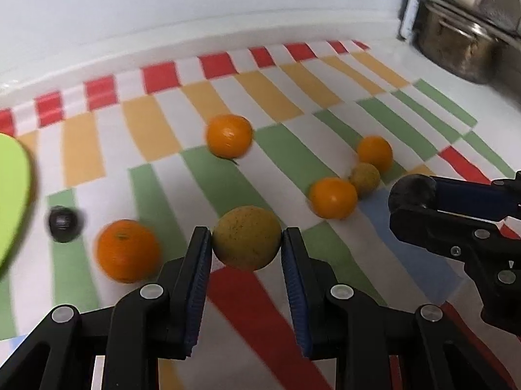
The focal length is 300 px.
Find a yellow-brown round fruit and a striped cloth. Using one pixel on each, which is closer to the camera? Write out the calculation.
Yellow-brown round fruit: pixel (246, 237), depth: about 11.7 cm
Striped cloth: pixel (259, 316), depth: about 16.4 cm
Comparison: 11.7 < 16.4
Answer: yellow-brown round fruit
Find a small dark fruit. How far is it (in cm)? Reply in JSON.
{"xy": [62, 224], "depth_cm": 17.7}
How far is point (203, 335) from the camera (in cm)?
15.2
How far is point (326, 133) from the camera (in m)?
0.298
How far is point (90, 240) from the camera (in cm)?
19.2
